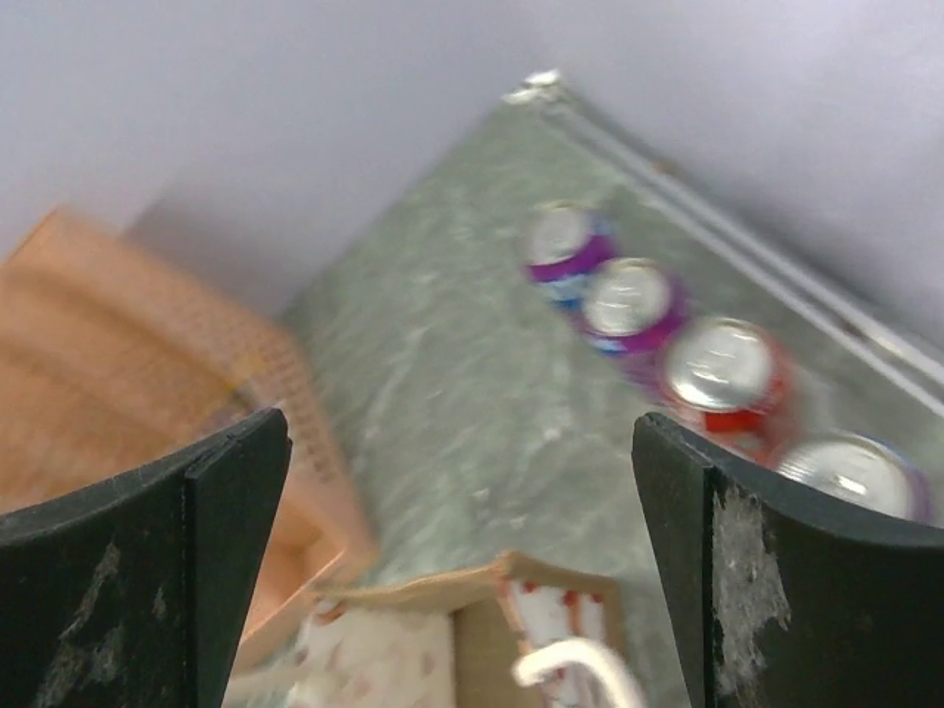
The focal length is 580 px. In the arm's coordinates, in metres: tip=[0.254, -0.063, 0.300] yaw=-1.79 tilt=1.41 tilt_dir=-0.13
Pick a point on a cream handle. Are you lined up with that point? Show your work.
Cream handle: pixel (575, 649)
Where the gripper would land if it went straight down: (714, 566)
Error right in the image ≈ -0.029 m
Error up in the image ≈ -0.050 m
Image right, in the arm's axes = (cos(yaw), sin(yaw)) = (cos(-1.79), sin(-1.79)) = (-0.217, -0.976)
Image up, in the arm's axes = (-sin(yaw), cos(yaw)) = (0.976, -0.217)
Move = error right · image right + error up · image up = -0.029 · (-0.217, -0.976) + (-0.050) · (0.976, -0.217) = (-0.043, 0.039) m
New position = tip + move = (0.254, -0.063) + (-0.043, 0.039) = (0.211, -0.024) m
Distance to move = √((-0.043)² + 0.039²) = 0.058 m
Lined up (within 0.02 m)? 0.058 ≥ 0.02, so no
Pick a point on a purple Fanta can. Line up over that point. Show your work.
Purple Fanta can: pixel (568, 239)
Where the gripper would land if it went straight down: (714, 566)
Error right in the image ≈ -0.035 m
Error up in the image ≈ 0.198 m
Image right, in the arm's axes = (cos(yaw), sin(yaw)) = (cos(-1.79), sin(-1.79)) = (-0.217, -0.976)
Image up, in the arm's axes = (-sin(yaw), cos(yaw)) = (0.976, -0.217)
Move = error right · image right + error up · image up = -0.035 · (-0.217, -0.976) + 0.198 · (0.976, -0.217) = (0.201, -0.009) m
New position = tip + move = (0.254, -0.063) + (0.201, -0.009) = (0.455, -0.072) m
Distance to move = √(0.201² + (-0.009)²) = 0.201 m
Lined up before the move (within 0.02 m)? 0.201 ≥ 0.02, so no
